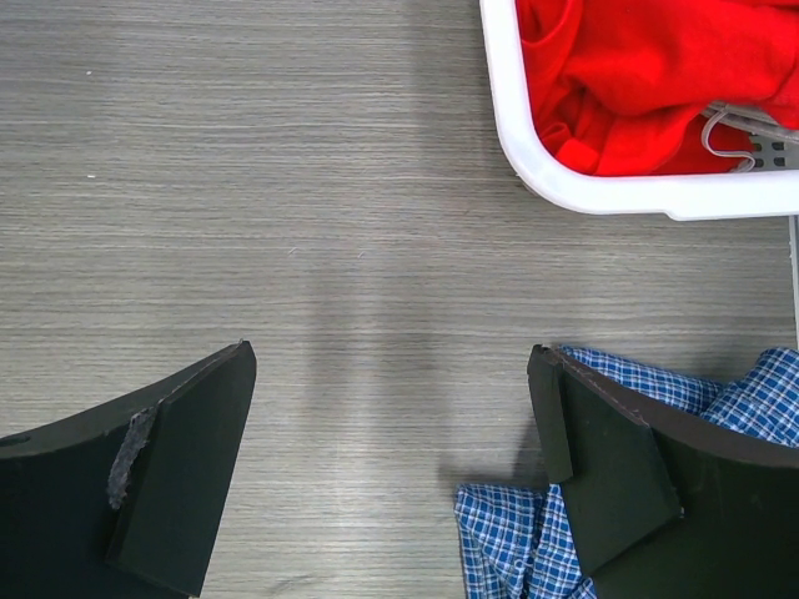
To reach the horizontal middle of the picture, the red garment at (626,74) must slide left.
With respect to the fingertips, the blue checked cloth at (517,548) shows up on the right side of the frame.
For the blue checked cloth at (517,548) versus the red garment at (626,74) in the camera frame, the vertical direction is down.
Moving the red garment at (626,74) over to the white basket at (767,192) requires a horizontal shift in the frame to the right.
